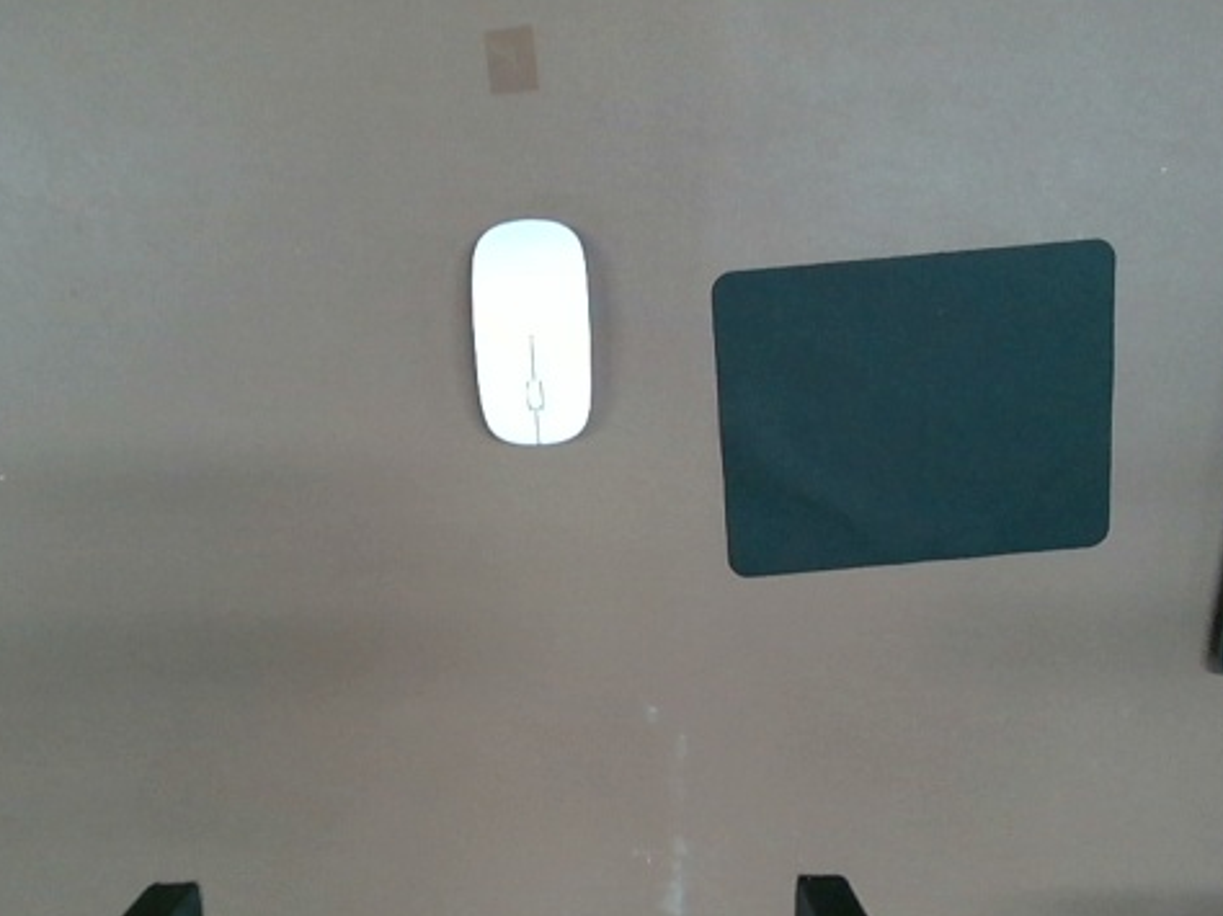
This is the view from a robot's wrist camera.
**Determine whether the white mouse is wider than 10 centimeters. (yes/no)**
no

**Give me a length estimate for the white mouse.**
It comes to about 11.4 centimeters.

